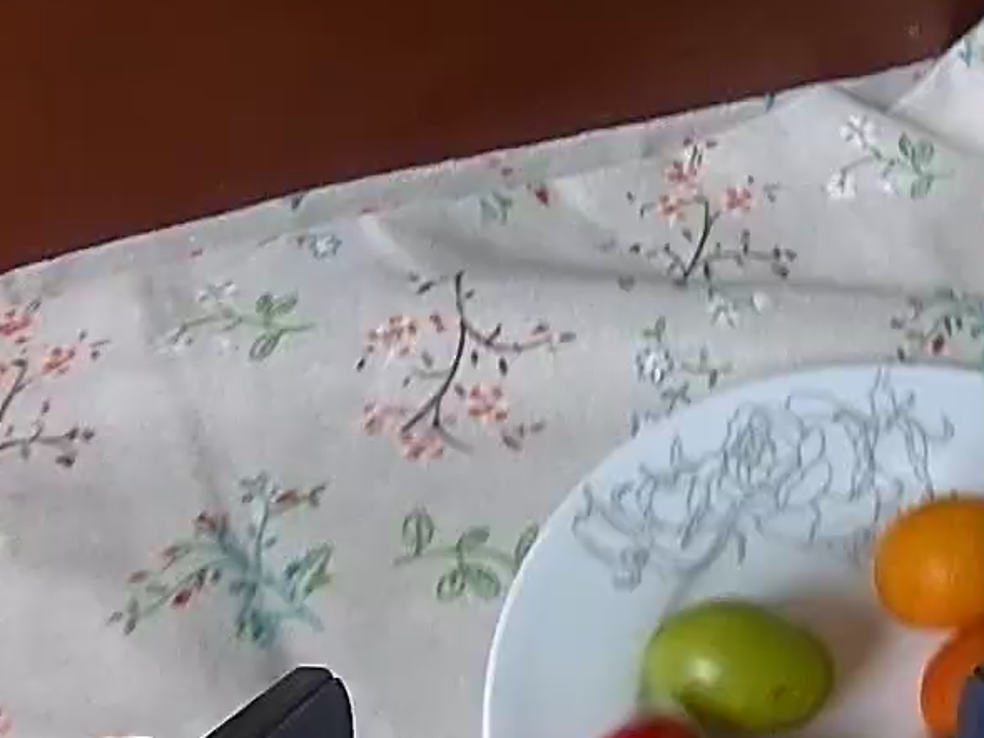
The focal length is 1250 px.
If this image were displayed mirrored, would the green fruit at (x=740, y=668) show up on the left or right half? left
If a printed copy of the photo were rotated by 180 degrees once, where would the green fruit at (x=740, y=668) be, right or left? left
